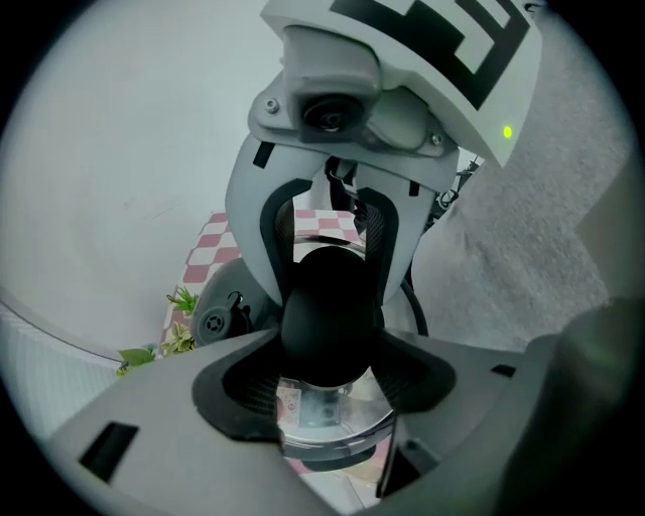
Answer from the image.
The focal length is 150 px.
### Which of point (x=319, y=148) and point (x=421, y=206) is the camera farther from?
point (x=421, y=206)

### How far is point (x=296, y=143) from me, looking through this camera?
~6.4 cm

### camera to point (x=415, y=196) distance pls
~8.3 cm

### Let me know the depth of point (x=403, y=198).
~8.3 cm

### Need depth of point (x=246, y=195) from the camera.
~7.9 cm

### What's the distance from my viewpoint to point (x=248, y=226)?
~8.9 cm

